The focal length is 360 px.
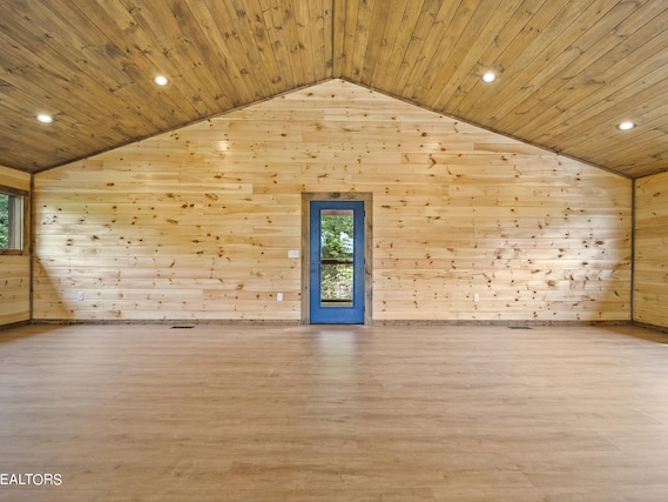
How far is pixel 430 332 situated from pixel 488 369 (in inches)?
68.8

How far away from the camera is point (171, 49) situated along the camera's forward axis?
376 centimetres

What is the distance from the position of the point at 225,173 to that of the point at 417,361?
13.0ft

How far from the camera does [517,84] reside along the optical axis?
426 cm

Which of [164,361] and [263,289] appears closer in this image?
[164,361]

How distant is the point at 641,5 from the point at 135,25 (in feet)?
13.5

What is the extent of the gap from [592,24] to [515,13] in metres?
0.60

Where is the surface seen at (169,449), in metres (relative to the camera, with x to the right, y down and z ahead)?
(-0.91, 1.09, 2.00)

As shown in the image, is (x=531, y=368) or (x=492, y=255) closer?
(x=531, y=368)

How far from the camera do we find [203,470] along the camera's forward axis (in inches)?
71.3

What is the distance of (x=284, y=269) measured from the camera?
18.7ft

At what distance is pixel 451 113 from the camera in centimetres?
564

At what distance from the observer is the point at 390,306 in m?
5.72

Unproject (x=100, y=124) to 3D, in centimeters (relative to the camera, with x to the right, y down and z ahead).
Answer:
(-311, -169, 483)

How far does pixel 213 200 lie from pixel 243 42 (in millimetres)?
2393

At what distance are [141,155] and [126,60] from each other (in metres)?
2.17

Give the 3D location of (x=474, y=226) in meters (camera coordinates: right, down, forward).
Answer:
(2.22, -0.39, 5.75)

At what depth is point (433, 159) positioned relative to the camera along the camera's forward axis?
226 inches

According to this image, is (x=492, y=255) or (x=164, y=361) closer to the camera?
(x=164, y=361)

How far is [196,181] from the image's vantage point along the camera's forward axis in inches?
223

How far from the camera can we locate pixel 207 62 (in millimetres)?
4191
